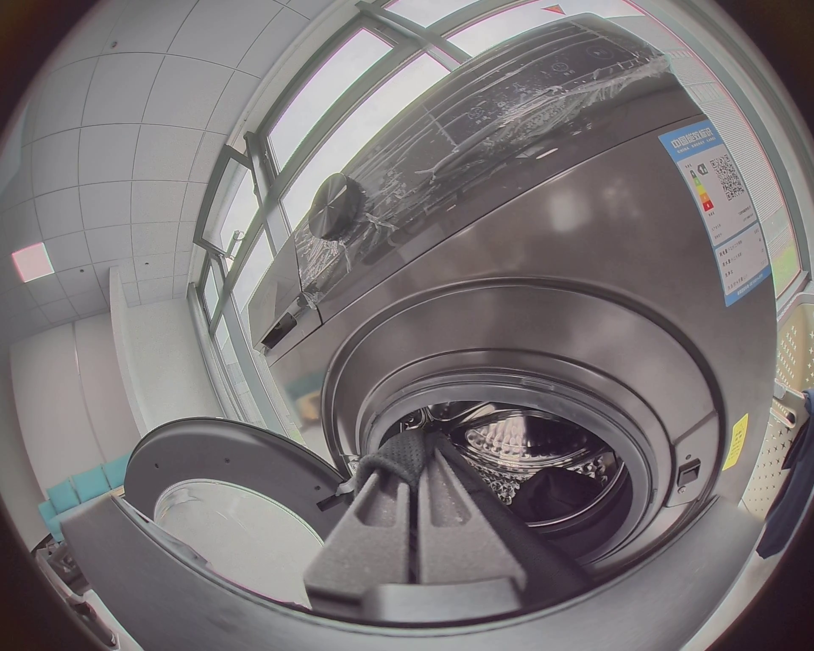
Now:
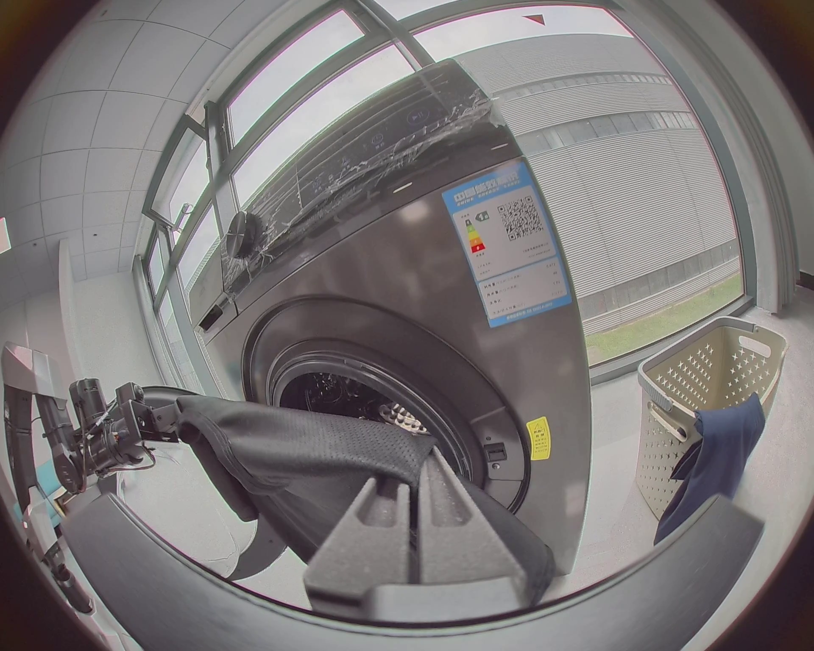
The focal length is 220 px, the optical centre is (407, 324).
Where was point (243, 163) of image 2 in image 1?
[290, 187]
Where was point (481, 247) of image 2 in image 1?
[710, 205]
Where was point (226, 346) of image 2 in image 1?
[300, 367]
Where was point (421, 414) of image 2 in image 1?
[627, 443]
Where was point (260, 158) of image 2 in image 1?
[308, 179]
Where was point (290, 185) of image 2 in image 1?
[420, 126]
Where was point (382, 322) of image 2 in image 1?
[598, 312]
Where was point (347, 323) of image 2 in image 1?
[533, 320]
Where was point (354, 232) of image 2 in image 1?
[554, 176]
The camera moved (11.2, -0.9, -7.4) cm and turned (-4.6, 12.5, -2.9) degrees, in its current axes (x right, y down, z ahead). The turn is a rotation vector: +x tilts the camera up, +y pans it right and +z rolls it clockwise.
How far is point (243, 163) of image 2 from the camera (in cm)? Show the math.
In image 1: (290, 187)
Lens distortion: too large to triangulate
Estimated depth ~ 110.7 cm
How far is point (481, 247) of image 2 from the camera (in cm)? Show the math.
In image 1: (710, 205)
Lens distortion: too large to triangulate
Estimated depth ~ 15.1 cm
